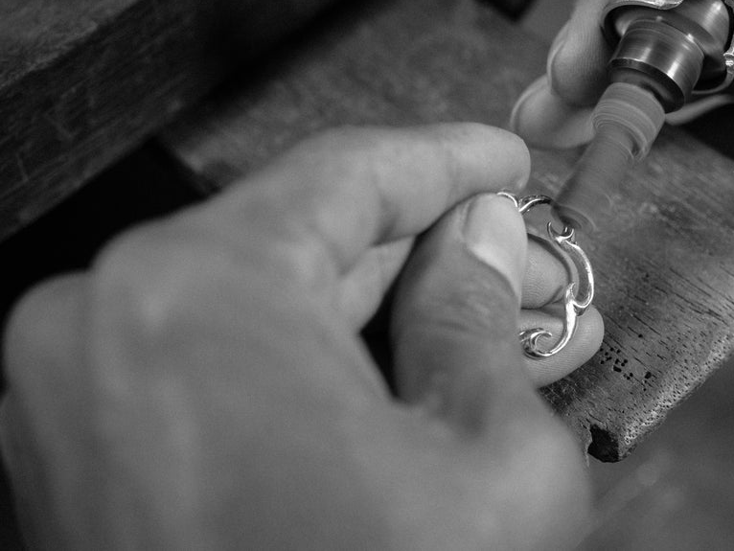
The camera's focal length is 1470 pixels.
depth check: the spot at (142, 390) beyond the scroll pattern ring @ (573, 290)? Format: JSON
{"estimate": false}
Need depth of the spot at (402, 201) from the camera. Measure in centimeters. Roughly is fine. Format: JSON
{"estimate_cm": 19}
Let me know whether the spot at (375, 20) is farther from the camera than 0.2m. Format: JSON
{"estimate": true}
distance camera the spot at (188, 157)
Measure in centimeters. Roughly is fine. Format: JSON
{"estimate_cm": 26}
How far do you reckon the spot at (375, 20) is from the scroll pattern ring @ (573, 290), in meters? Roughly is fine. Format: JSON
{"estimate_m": 0.08}
